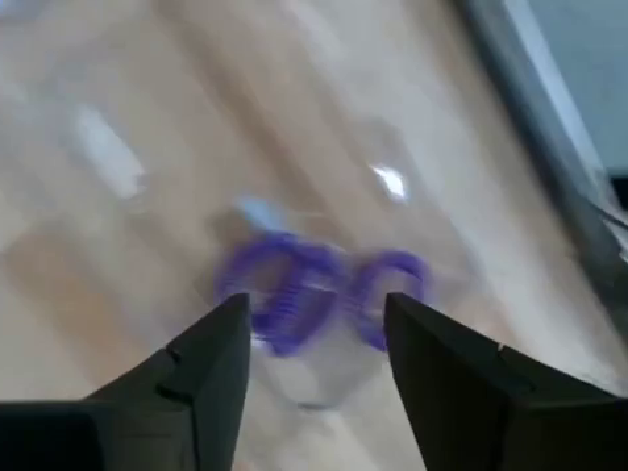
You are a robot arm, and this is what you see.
depth to the point at x=105, y=283 = 20.9 cm
the point at x=420, y=388 distance to camera = 8.7 cm
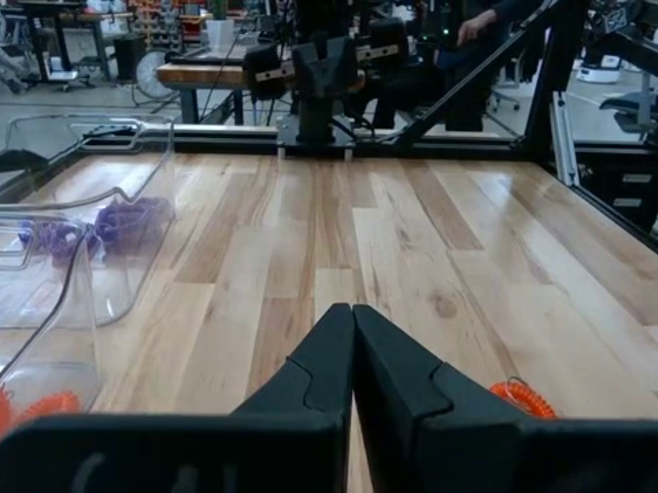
depth to the point at x=188, y=163 = 66.6 cm
the point at x=479, y=236 distance to camera = 48.4 cm
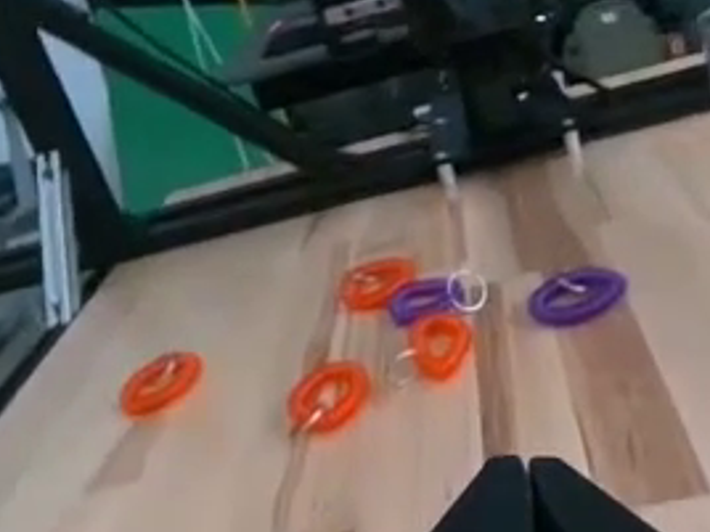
depth to the point at x=46, y=371 = 65.1 cm
the point at x=358, y=385 distance to camera = 46.9 cm
